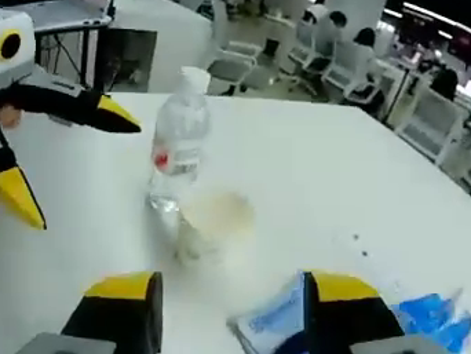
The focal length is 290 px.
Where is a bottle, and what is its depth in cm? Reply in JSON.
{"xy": [183, 117], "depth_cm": 29.7}
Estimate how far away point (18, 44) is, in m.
0.183
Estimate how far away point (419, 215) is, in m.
0.504
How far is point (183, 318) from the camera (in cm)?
24.3
